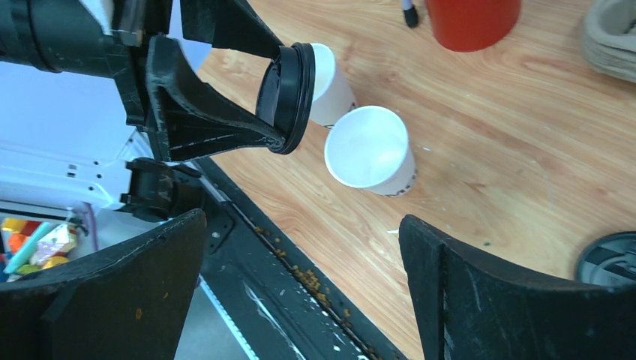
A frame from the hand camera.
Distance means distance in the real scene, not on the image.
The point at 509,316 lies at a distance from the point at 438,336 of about four centimetres.
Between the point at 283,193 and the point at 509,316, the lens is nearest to the point at 509,316.
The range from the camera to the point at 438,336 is ten centimetres.
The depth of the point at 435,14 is thirty-eight centimetres.
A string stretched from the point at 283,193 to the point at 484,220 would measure twenty-eight centimetres.
